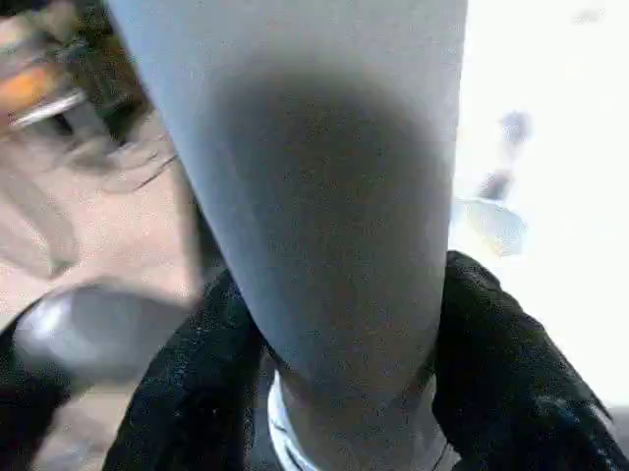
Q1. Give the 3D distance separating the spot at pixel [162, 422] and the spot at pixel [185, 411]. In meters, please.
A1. 0.003 metres

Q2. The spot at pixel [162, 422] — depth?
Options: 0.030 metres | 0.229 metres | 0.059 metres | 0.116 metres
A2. 0.059 metres

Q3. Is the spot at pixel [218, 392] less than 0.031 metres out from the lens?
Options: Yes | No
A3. No

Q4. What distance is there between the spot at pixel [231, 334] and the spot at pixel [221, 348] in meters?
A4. 0.004 metres

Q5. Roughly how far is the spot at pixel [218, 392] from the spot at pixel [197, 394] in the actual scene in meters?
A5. 0.004 metres

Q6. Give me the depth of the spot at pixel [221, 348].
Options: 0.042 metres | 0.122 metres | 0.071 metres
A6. 0.071 metres

